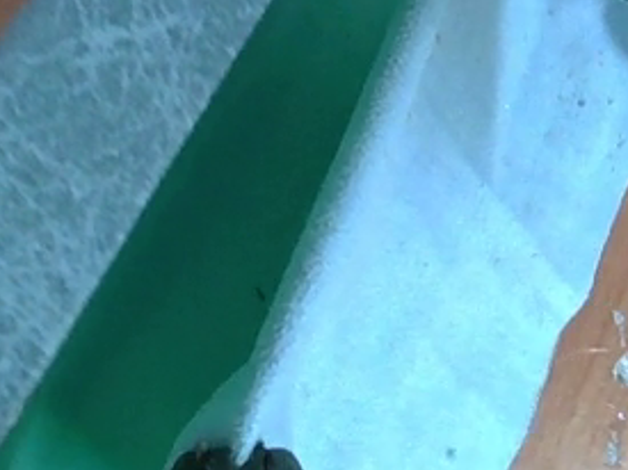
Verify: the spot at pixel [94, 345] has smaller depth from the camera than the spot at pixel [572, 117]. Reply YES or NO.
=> YES.
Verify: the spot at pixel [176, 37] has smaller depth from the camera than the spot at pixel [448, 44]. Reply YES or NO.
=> YES.
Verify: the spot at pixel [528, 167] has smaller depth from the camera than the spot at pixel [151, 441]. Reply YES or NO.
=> NO.
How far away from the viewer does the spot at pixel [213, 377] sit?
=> Roughly 14.8 cm.
